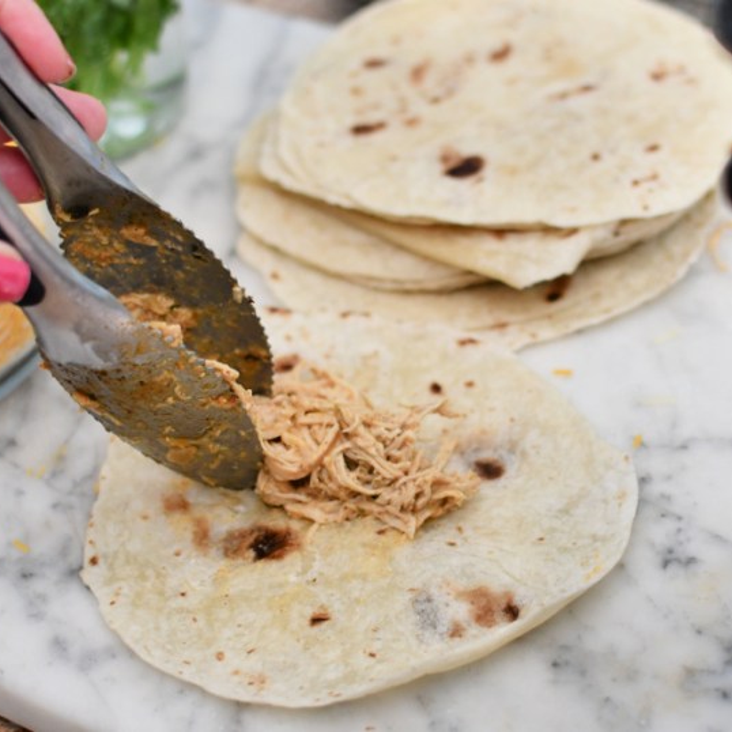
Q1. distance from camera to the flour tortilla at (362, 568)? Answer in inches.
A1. The camera is 21 in from the flour tortilla at (362, 568).

